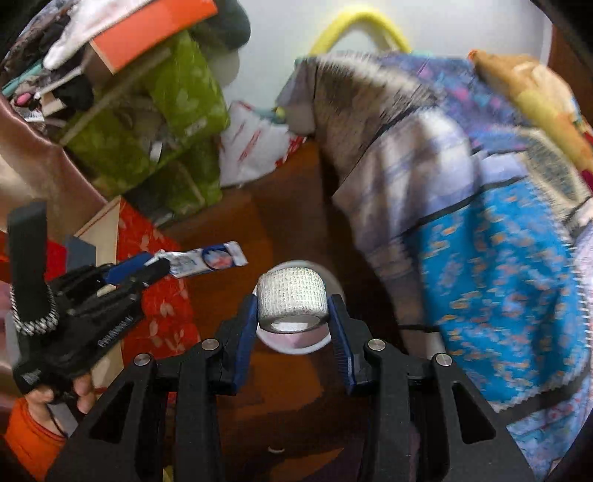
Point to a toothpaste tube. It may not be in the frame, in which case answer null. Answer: (208, 261)
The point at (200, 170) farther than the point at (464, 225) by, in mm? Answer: 518 mm
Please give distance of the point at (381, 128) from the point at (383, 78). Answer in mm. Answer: 78 mm
